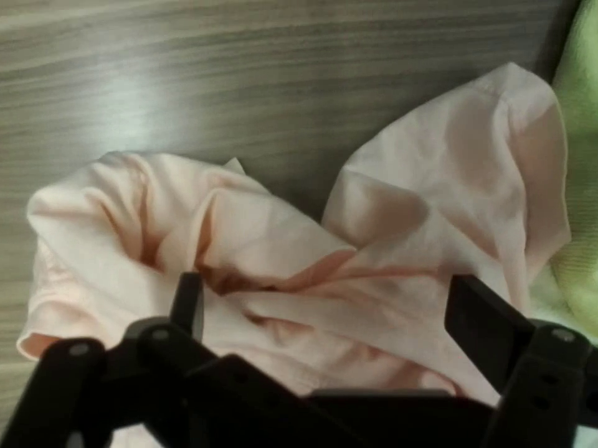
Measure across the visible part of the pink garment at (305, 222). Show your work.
Real size ≈ 23.0 cm
Opposite edges: (28, 209), (569, 236)
Size in the image = √((569 - 28)² + (236 - 209)²) = 542 px
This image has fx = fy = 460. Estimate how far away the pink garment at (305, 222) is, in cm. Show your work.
Distance = focal length × real size / size in the image = 460 × 23.0 / 542 = 19.5 cm
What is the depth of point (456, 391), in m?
0.183
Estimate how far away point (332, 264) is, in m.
0.189
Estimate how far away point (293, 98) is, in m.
0.226
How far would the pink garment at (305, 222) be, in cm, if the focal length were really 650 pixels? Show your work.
Distance = focal length × real size / size in the image = 650 × 23.0 / 542 = 27.6 cm
